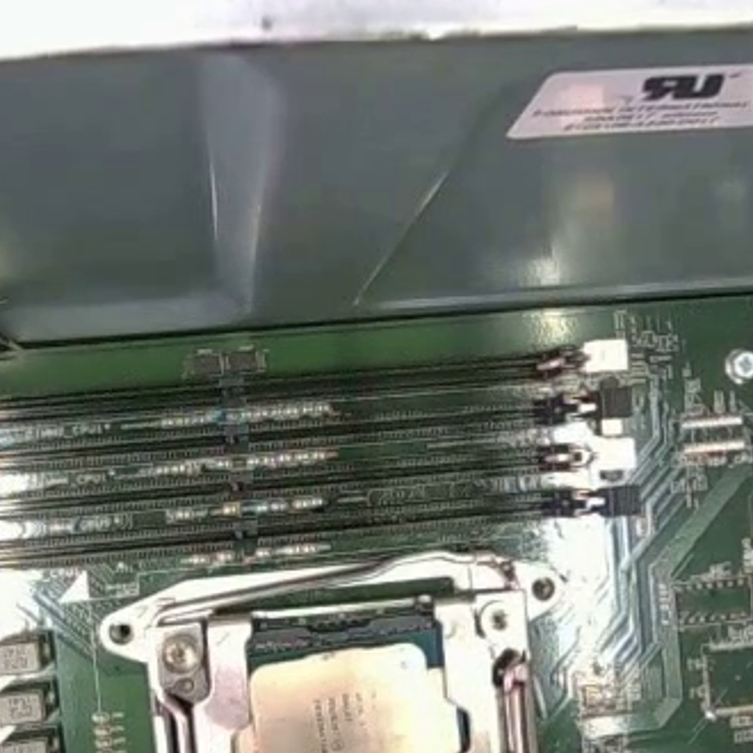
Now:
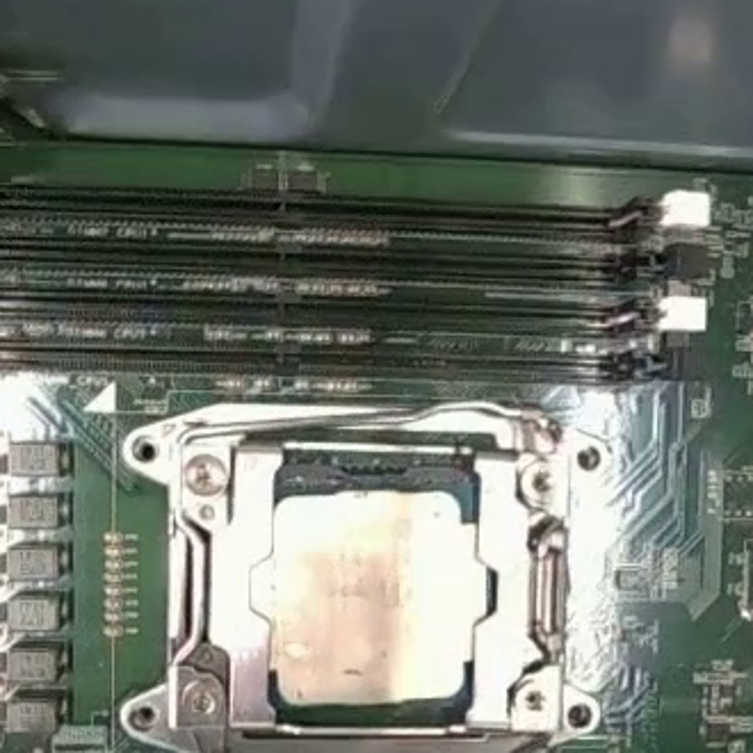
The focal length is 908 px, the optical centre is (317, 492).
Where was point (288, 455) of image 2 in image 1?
[257, 622]
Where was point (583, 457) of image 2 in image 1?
[537, 588]
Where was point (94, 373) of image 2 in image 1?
[65, 565]
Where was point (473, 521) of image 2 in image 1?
[439, 665]
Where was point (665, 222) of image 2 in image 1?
[588, 368]
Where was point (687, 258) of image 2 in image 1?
[613, 400]
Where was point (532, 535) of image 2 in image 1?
[497, 670]
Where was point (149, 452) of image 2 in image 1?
[125, 634]
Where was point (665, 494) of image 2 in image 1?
[619, 612]
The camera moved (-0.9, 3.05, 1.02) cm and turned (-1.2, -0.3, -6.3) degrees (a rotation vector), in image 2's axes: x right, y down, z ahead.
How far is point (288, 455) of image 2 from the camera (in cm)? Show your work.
In image 1: (257, 622)
Lens distortion: small
Without the rotation = (257, 622) rotated by (1.2, 0.3, 6.3) degrees = (249, 596)
Disparity in y = 596 - 455 = 141 px
Pixels from centre = 596 - 492 = 104 px
Depth = (focal length × move down - pixels from centre × move ahead) / disparity = (908 × 3.05 - 104 × 1.02) / 141 = (2769.4 - 106.08) / 141 = 2663.32 / 141 = 18.9 cm
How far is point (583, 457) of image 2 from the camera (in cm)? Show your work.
In image 1: (537, 588)
Lens distortion: small
Without the rotation = (537, 588) rotated by (1.2, 0.3, 6.3) degrees = (531, 593)
Disparity in y = 593 - 457 = 136 px
Pixels from centre = 593 - 492 = 101 px
Depth = (focal length × move down - pixels from centre × move ahead) / disparity = (908 × 3.05 - 101 × 1.02) / 136 = (2769.4 - 103.02) / 136 = 2666.38 / 136 = 19.6 cm
